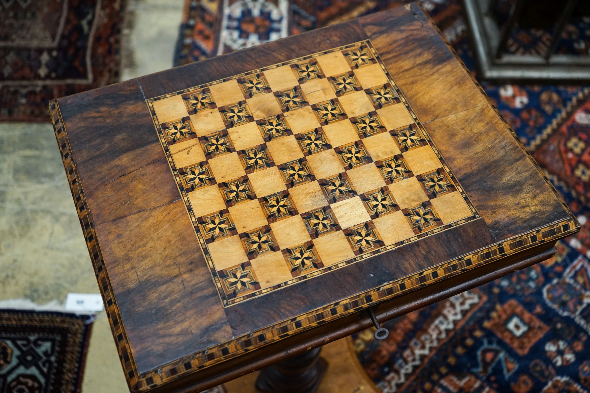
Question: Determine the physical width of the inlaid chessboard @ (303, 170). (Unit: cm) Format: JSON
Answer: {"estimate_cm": 31.5}

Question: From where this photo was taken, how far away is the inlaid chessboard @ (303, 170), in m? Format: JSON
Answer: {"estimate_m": 1.291}

